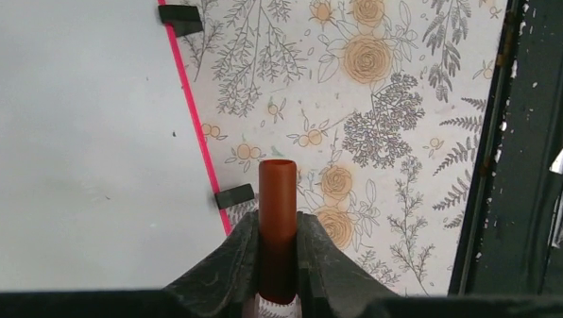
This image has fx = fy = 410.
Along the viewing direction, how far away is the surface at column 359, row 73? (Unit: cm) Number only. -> 34.1
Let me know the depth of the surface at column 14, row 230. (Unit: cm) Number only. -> 21.9
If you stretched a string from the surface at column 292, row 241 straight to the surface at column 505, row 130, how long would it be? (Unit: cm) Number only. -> 29.9
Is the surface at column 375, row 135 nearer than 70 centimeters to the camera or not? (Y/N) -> Y
